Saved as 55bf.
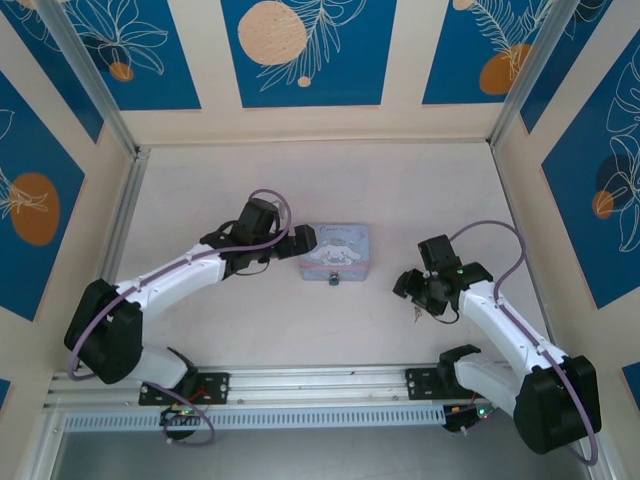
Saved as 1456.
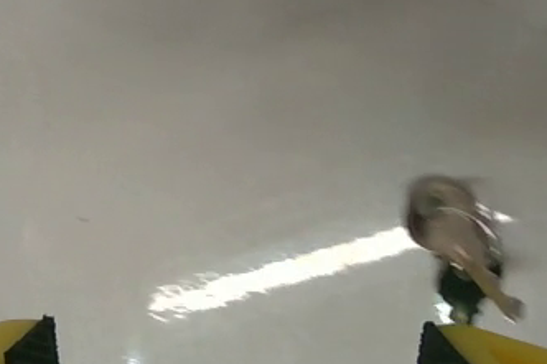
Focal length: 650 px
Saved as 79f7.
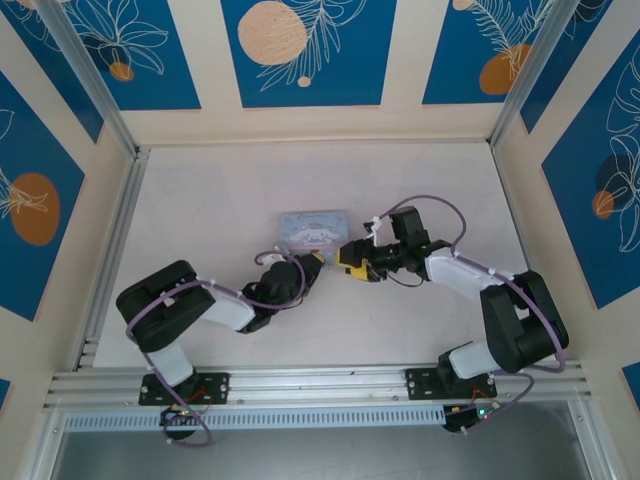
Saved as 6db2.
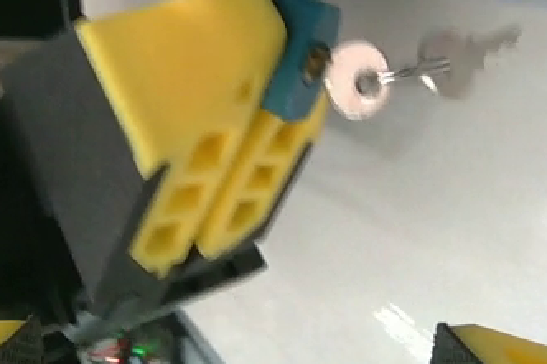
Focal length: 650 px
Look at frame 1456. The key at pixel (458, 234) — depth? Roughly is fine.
Close to 13 centimeters.
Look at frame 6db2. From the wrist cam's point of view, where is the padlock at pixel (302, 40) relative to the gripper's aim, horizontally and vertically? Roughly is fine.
1 centimeter to the right and 3 centimeters up should do it.
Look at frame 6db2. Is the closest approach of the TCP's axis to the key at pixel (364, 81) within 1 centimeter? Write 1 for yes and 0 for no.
0
